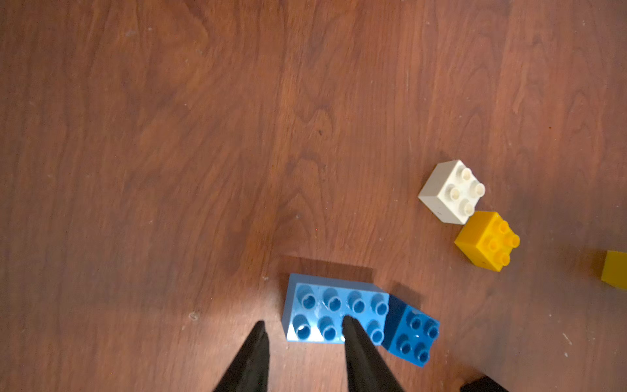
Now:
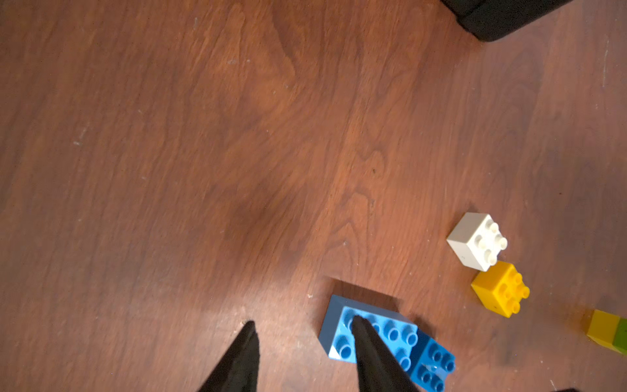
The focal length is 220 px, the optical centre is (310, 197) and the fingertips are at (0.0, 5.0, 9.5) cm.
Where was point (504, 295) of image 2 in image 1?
[489, 247]
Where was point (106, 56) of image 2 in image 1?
out of view
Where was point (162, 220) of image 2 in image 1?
[79, 218]
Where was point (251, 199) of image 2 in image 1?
[178, 182]
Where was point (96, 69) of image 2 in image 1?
out of view
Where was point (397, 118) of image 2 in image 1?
[339, 69]
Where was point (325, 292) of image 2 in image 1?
[282, 272]
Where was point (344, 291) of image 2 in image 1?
[304, 268]
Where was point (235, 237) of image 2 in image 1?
[167, 226]
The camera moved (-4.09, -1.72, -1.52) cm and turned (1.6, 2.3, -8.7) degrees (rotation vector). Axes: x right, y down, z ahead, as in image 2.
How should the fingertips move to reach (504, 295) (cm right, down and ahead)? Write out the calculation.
In image 1: (489, 247)
Lens distortion: small
With the camera's turn undone = (489, 247) rotated by (-1.6, -2.3, 8.7) degrees = (466, 277)
Disparity in x = 466 − 504 = -38 px
Pixels from centre = 466 − 310 = 156 px
Depth = (focal length × move right − pixels from centre × move ahead) ÷ disparity = (220 × (-4.09) − 156 × (-1.52)) ÷ (-38) = (-899.8 − (-237.12)) ÷ (-38) = -662.68 ÷ (-38) = 17.4 cm
Right of the camera ≈ 15.4 cm
Down from the camera ≈ 7.3 cm
From the fingertips = (right, down, depth) − fingertips = (15.4, 7.3, 17.4) − (0.0, 5.0, 9.5) = (15.4, 2.3, 7.9) cm
Would the fingertips close on that exact spot? no
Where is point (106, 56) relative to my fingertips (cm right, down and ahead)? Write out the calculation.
In image 1: out of view, so can't triangulate
Depth ≈ 11.3 cm
Right of the camera ≈ -10.6 cm
Down from the camera ≈ -6.8 cm
From the fingertips = (right, down, depth) − fingertips = (-10.6, -6.8, 11.3) − (0.0, 5.0, 9.5) = (-10.6, -11.8, 1.8) cm
Would the fingertips close on that exact spot? no
